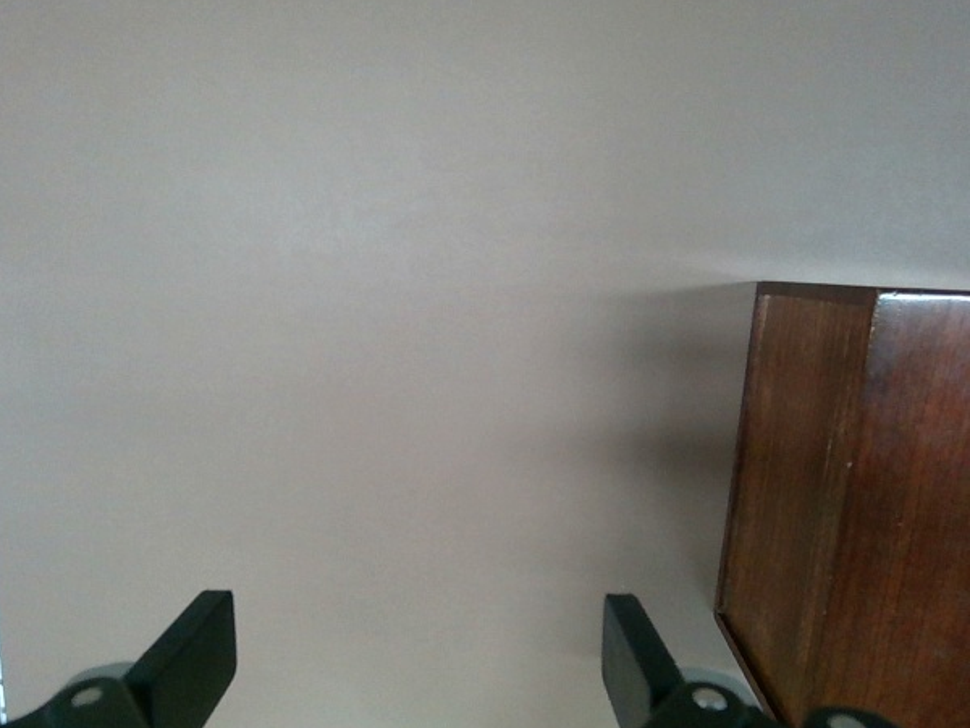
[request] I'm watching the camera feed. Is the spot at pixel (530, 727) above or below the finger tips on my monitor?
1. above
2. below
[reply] 2. below
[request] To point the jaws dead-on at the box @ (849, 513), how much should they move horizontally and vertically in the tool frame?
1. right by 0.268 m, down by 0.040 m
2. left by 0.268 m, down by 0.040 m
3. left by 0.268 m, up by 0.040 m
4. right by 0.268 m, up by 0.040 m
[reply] 1. right by 0.268 m, down by 0.040 m
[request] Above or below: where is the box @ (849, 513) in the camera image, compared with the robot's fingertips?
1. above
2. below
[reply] 1. above
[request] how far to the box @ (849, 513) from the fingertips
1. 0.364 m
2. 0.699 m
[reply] 1. 0.364 m
